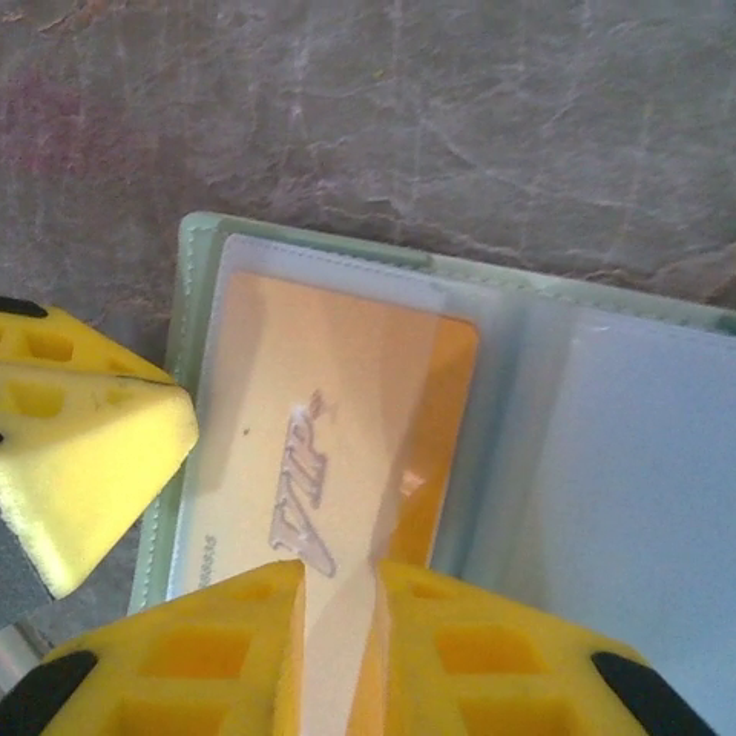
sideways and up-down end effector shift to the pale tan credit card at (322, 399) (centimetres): 0.4 to the left; 1.8 up
